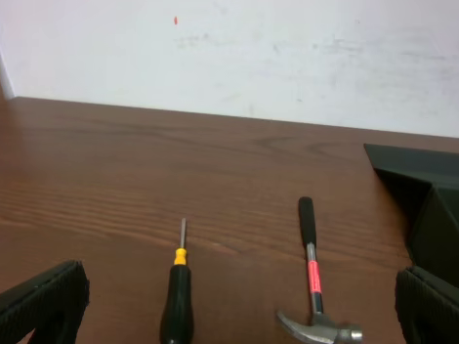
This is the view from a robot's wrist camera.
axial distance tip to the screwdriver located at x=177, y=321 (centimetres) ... 9
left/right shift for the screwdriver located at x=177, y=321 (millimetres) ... left: 50
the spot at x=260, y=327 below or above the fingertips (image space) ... below
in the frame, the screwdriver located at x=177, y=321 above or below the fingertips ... below
